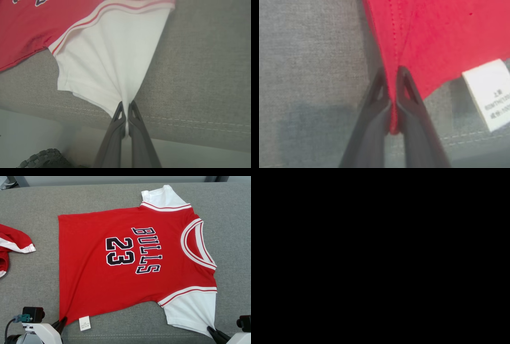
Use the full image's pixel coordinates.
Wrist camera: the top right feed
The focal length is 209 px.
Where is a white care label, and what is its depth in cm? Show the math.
Position in the image: (494, 94)
Edge pixels: (481, 66), (509, 122)
Apparent size = √((509 − 481)² + (122 − 66)²) = 63 px
Actual size ≈ 3.3 cm
Distance from the camera = focal length × actual size / apparent size = 209 × 3.3 / 63 = 10.9 cm
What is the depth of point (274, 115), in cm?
10.0
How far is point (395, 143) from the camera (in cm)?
11.7
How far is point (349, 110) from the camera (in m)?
0.110
